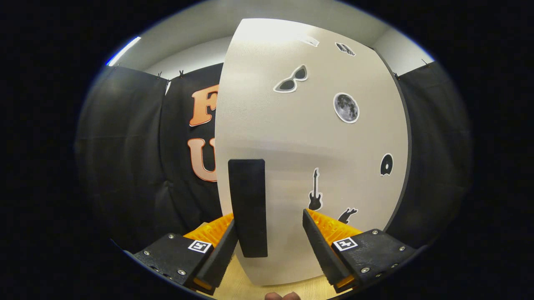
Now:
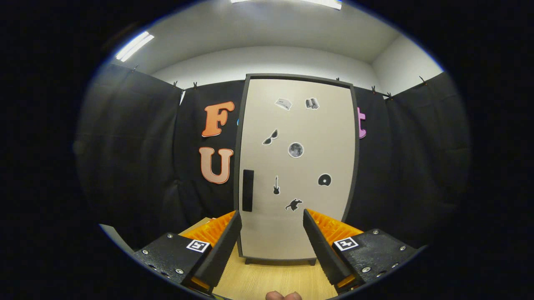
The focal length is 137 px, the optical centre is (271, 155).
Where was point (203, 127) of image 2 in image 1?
[191, 116]
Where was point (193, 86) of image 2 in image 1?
[179, 75]
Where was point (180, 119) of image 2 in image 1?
[166, 110]
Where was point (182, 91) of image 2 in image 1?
[168, 81]
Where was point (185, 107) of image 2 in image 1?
[171, 97]
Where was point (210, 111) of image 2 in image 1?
[198, 97]
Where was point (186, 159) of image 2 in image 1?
[175, 155]
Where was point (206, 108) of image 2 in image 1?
[193, 94]
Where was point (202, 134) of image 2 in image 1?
[190, 123]
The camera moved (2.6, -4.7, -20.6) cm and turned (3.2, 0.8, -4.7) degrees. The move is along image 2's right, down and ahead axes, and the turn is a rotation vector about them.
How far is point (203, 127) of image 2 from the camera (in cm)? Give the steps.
In image 1: (191, 116)
Lens distortion: too large to triangulate
Depth: about 95.1 cm
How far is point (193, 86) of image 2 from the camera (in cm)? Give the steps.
In image 1: (179, 75)
Lens distortion: too large to triangulate
Depth: about 104.1 cm
